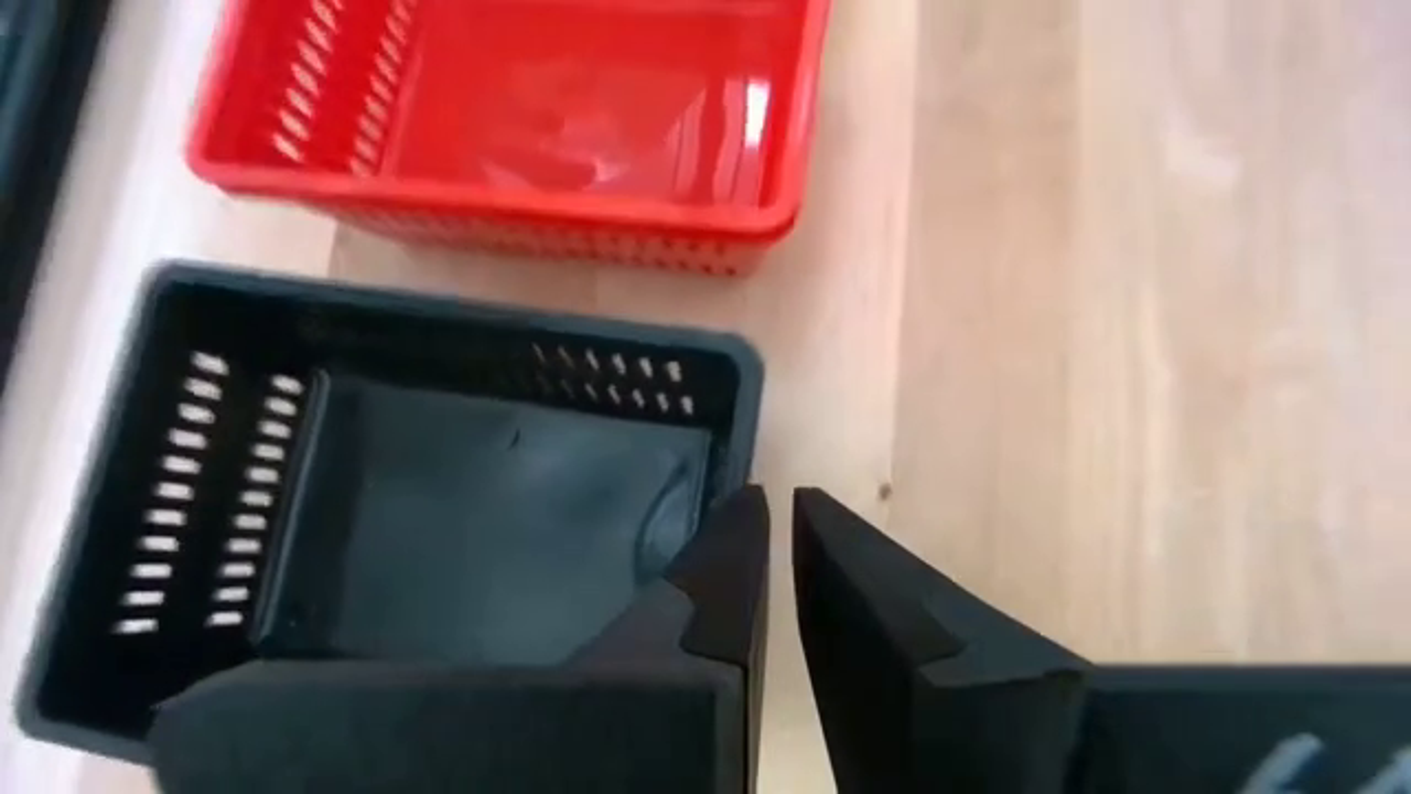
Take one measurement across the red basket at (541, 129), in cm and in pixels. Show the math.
True span: about 15.0 cm
Edges: (192, 136), (810, 136)
Span in pixels = 810 - 192 = 618 px
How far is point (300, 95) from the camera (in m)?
0.198
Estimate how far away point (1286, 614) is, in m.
0.180
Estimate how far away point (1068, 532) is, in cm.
19.1
